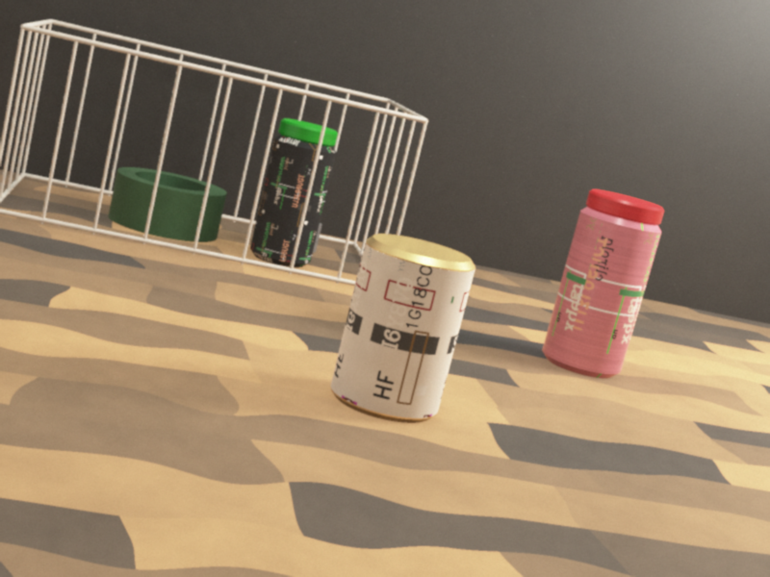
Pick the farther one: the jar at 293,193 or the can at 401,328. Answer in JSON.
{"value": "jar"}
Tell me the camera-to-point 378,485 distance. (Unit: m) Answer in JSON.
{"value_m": 0.663}
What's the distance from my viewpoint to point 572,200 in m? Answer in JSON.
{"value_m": 1.476}
